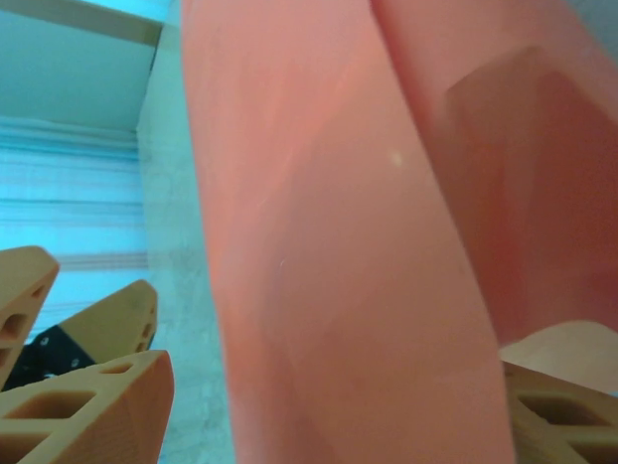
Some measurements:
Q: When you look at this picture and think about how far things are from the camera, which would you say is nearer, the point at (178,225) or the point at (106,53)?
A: The point at (178,225)
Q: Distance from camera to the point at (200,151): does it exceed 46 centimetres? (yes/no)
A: No
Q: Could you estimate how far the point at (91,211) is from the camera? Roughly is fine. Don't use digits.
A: Seventy centimetres
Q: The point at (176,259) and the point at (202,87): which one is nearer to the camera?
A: The point at (202,87)
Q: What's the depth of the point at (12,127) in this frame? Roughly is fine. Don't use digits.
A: Sixty-eight centimetres
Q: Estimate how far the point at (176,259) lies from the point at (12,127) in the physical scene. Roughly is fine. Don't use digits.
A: Forty-five centimetres
